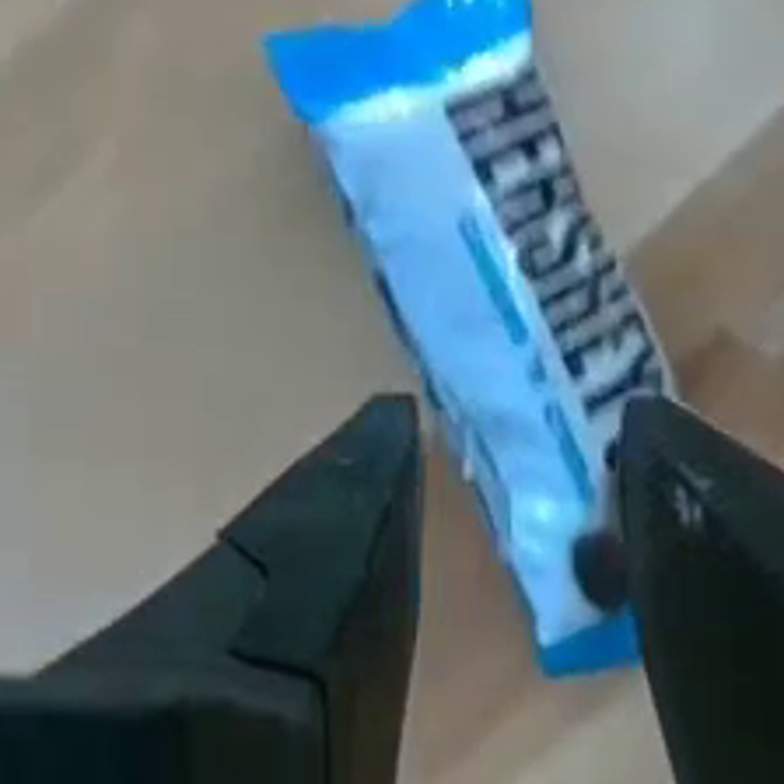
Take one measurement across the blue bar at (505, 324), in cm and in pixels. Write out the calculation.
Actual size ≈ 2.7 cm
Edge pixels: (416, 365), (620, 272)
Size in pixels = √((620 − 416)² + (365 − 272)²) = 224 px
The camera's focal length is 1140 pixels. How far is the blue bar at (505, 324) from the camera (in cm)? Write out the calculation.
Distance = focal length × actual size / size in pixels = 1140 × 2.7 / 224 = 13.7 cm
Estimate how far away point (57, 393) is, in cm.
14.4
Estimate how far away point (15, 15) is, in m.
0.141
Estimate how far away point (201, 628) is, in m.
0.063
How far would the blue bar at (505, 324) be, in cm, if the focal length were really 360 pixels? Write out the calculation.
Distance = focal length × actual size / size in pixels = 360 × 2.7 / 224 = 4.3 cm
